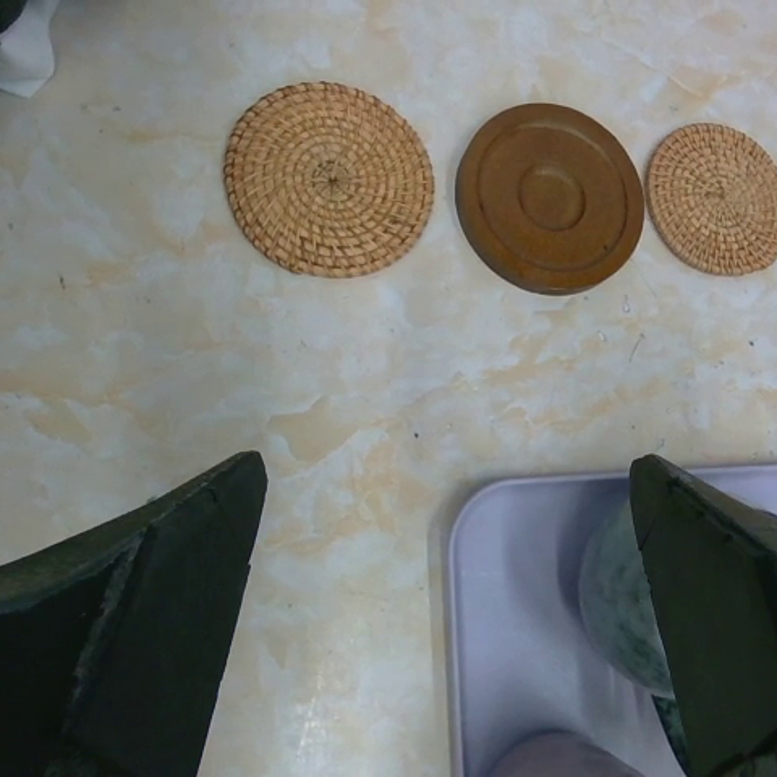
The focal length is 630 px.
Prompt: Suppose the brown disc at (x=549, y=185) stays put and the gripper edges left from the camera's view. Does the gap between them shrink?
Response: No

Prompt: Seen from the camera, to align the gripper with the brown disc, should I move the gripper right or left?
Response: Right

